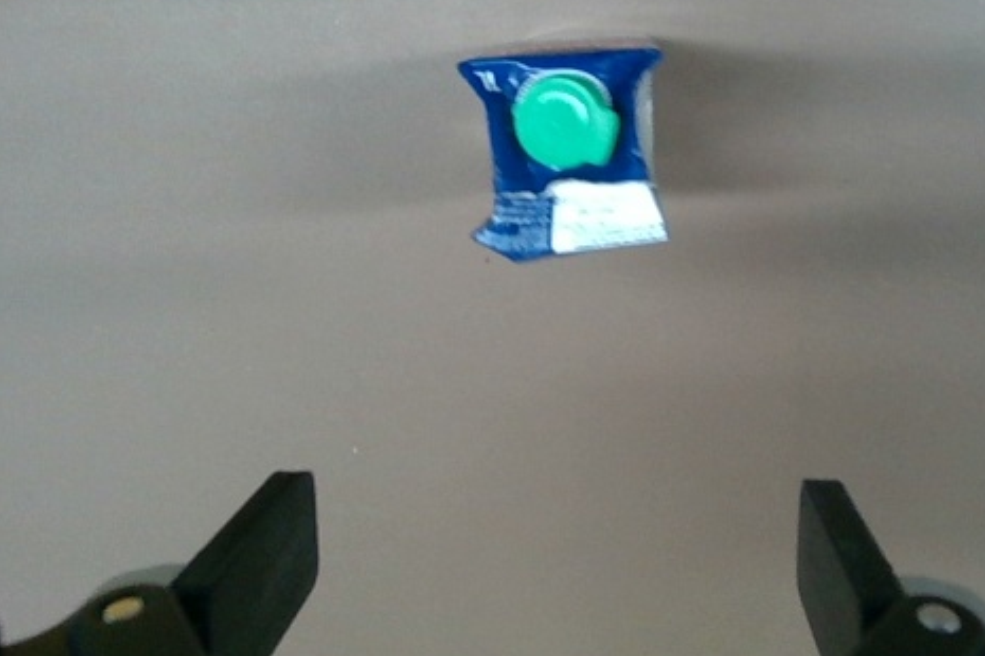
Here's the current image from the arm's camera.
<question>Does the green cap at (568, 125) measure less than 2 centimeters from side to side?</question>
<answer>No.</answer>
